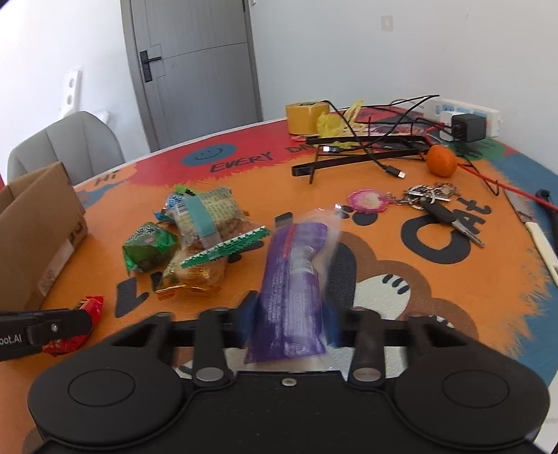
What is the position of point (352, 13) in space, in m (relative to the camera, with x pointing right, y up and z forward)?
(0.244, 0.740, 0.681)

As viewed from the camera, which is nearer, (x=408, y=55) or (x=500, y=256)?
(x=500, y=256)

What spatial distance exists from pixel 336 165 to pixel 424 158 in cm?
13.9

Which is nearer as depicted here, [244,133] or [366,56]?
[244,133]

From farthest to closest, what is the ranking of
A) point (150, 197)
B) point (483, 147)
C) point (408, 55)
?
point (408, 55) → point (483, 147) → point (150, 197)

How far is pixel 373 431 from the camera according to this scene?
3.7 cm

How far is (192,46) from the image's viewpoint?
1.475 meters

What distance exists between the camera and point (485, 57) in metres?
0.363

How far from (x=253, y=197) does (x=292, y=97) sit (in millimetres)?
1266

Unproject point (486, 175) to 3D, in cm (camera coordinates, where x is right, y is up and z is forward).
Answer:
(29.2, 7.5, 29.0)

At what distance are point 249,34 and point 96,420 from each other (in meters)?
2.092

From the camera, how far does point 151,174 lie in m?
0.402

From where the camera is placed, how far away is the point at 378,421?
0.040 metres

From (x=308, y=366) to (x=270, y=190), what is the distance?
230 millimetres

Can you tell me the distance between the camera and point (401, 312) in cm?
15.5

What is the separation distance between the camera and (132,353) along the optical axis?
0.058 m

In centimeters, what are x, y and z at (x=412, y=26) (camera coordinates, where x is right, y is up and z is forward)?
(35.3, 54.7, 50.5)

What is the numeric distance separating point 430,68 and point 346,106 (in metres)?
0.447

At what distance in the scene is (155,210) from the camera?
0.990 ft

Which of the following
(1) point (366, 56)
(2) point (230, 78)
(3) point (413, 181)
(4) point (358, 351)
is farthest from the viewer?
(2) point (230, 78)

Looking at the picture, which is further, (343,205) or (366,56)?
(366,56)

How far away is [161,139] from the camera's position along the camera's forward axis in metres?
1.738

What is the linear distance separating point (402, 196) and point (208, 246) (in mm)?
203
